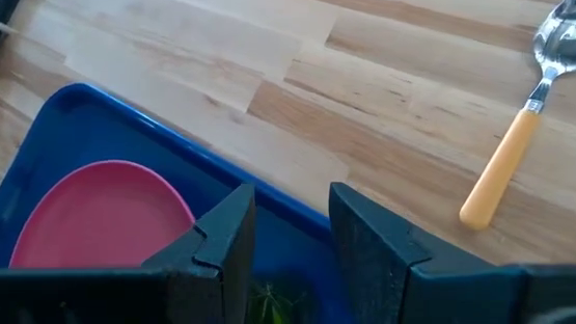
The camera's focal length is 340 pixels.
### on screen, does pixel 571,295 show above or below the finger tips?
Pixel 571,295 appears below the finger tips in the camera image.

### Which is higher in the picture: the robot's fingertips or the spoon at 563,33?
The spoon at 563,33 is higher in the picture.

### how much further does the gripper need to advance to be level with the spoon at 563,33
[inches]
Roughly 6.4 inches ahead of the tips.

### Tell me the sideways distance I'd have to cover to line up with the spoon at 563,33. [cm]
20.9 centimeters to the right, roughly.

